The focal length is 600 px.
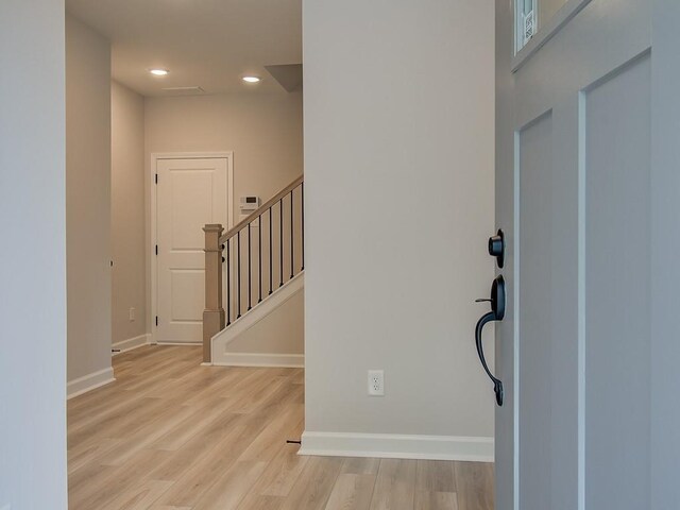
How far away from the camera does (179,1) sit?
4.03 metres

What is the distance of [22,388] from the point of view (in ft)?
5.67

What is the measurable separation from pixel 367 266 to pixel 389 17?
1.24 meters

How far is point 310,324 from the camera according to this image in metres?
3.02

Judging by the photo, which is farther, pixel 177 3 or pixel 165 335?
pixel 165 335

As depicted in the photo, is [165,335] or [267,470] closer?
[267,470]

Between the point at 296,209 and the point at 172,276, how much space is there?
64.8 inches

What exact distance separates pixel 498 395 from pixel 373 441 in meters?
1.96

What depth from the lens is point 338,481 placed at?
2.64 m

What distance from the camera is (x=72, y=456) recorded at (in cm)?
298

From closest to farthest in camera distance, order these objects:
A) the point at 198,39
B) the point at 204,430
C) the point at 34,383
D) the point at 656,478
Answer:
the point at 656,478
the point at 34,383
the point at 204,430
the point at 198,39

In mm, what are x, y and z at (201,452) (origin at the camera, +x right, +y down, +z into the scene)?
(-709, 1007, 3041)

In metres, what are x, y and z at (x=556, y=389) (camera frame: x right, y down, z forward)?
(0.30, 0.18, 0.82)

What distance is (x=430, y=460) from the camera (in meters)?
2.91

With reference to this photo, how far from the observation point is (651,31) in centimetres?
54

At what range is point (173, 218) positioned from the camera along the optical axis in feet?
21.9

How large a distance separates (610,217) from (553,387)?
290 mm

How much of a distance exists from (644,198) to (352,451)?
2635mm

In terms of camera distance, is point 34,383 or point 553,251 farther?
point 34,383

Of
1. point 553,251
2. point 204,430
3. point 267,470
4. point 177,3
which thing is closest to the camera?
point 553,251

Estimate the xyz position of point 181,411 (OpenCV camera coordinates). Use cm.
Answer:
(-102, 101, 384)

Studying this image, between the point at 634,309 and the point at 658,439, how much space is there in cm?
13

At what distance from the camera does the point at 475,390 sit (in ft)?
9.66
